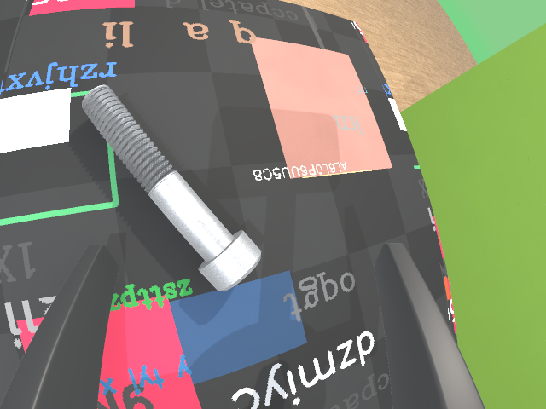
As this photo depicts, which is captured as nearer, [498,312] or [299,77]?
[299,77]

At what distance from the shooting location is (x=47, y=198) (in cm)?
10.0

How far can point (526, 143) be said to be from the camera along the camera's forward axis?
33.8 cm

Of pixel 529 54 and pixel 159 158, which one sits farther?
pixel 529 54

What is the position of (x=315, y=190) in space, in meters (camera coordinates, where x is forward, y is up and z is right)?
(0.165, 0.008, 0.024)

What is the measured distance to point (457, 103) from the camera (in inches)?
17.21

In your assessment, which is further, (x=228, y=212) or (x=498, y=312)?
(x=498, y=312)

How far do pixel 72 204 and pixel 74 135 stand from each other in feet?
0.109

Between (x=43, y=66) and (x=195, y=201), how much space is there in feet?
0.378

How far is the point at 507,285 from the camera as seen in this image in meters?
0.390

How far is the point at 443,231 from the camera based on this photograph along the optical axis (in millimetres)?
507

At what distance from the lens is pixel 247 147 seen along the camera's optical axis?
152 millimetres

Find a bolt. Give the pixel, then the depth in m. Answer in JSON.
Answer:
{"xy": [172, 192], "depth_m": 0.108}

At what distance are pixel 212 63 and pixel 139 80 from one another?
45 millimetres

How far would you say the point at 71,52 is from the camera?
117mm

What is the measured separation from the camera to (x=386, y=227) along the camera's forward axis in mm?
185

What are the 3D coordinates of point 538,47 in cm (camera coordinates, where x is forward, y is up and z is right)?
(27.6, 24.3, 41.7)

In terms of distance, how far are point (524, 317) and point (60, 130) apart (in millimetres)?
638
